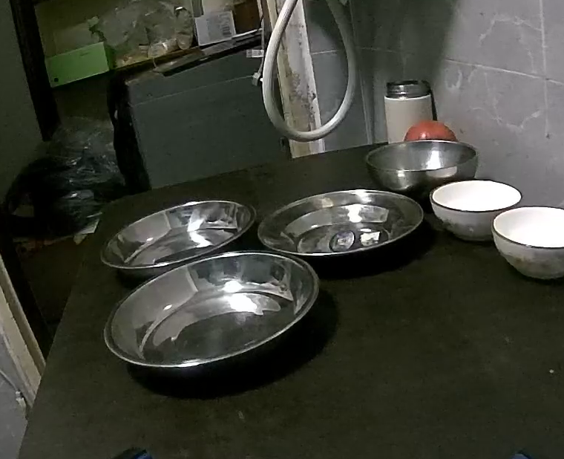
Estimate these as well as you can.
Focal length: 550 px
### I want to know how far pixel (51, 374) is from pixel (335, 303). Give it in centimetres. Just the number.
24.4

### Camera distance of pixel (51, 374)? Give it in centimetres. Just the number.
41.7

### How far do you reckon pixel (4, 350) is from pixel (277, 157)? Give it in centimetres. Just the number.
86.9

### How far does pixel (388, 358) sit from pixel (513, 132)? Give it in centimetres. Just the number.
32.9

### I need the depth offset of pixel (513, 132) relative to pixel (335, 303), please. Give it in centimetres. Just the number.
11.4

### i need the depth for pixel (277, 157)
Give it in centimetres. Just the number.
152.1

### So how far away from us is pixel (4, 350) in this picture? Give it in centimetres. Just the number.
114.8

### Depth estimate for pixel (388, 358), please. Give it in centimetres. Just the number.
36.1

